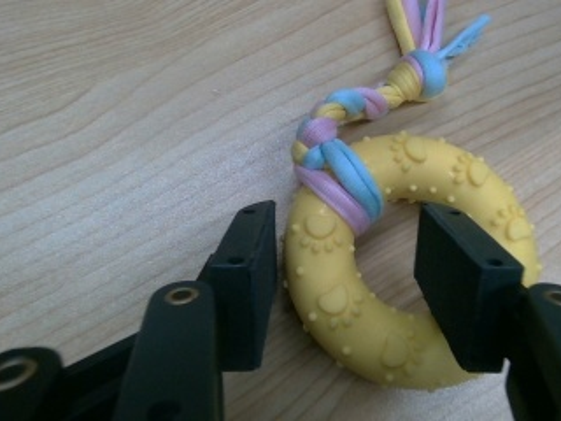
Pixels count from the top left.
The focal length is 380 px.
The estimated depth of the wooden table near column 97, row 113 from the camera is 12.7 cm.
The straight-line distance between the surface at column 411, row 341 and the wooden table near column 97, row 113 is 11.6 cm.
Along the camera's viewing axis, the surface at column 323, row 199 is 9.5 cm out.
